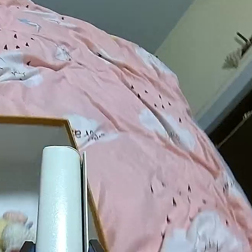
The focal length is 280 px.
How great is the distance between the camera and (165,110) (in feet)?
2.517

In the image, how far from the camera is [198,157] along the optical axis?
2.245 ft

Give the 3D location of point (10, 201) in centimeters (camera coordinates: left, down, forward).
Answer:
(13.8, 8.9, 30.7)

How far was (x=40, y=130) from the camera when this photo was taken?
11.79 inches

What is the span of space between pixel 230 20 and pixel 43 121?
5.148 ft

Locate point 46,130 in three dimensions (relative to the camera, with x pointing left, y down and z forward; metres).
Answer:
(0.088, 0.005, 0.303)

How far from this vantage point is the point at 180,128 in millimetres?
738

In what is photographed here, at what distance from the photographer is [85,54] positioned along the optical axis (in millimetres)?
787

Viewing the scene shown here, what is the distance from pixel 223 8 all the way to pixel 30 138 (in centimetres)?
163.7

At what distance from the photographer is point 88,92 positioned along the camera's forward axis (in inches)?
25.19

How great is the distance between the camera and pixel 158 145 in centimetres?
62.8

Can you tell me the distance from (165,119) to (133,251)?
0.455 m

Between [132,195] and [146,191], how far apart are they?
0.127ft

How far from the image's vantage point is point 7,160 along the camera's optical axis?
32.7cm

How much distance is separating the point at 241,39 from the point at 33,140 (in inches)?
59.06

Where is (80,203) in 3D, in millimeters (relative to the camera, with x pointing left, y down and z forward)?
(24, 41, 145)

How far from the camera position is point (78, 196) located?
14.6cm
